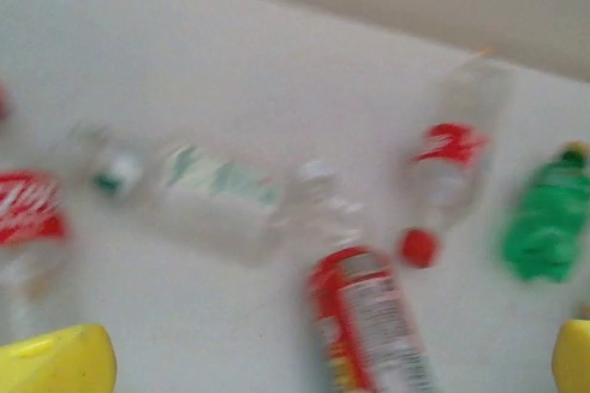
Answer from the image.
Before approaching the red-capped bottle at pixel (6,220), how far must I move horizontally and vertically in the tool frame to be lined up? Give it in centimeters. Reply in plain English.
Aligning the claw with the red-capped bottle at pixel (6,220) in the gripper frame takes 17.8 centimetres left and 6.4 centimetres down.
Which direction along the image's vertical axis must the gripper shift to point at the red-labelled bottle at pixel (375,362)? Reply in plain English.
To point straight at the red-labelled bottle at pixel (375,362), the robot's hand shifts in its camera picture down.
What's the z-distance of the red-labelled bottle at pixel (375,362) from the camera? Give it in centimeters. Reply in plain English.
The distance between the lens and the red-labelled bottle at pixel (375,362) is 28.0 centimetres.
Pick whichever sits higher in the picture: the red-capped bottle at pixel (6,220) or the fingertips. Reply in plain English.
The red-capped bottle at pixel (6,220) is higher in the picture.
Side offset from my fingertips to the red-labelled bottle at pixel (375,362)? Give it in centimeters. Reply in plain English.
Taken left-right from the claw, the red-labelled bottle at pixel (375,362) is located 2.7 centimetres right.
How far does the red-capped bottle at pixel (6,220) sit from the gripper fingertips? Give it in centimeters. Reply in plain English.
The gap between the jaw tips and the red-capped bottle at pixel (6,220) is about 24.1 centimetres.
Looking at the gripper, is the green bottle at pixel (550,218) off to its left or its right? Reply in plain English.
To center on the green bottle at pixel (550,218), the arm must translate right.
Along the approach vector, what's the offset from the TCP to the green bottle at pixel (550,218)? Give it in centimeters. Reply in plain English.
The fingertips would come level with the green bottle at pixel (550,218) after a forward move of 27.6 centimetres.
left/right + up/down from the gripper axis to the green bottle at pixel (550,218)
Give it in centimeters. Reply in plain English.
Aligning the claw with the green bottle at pixel (550,218) in the end effector's frame takes 18.9 centimetres right and 13.7 centimetres down.
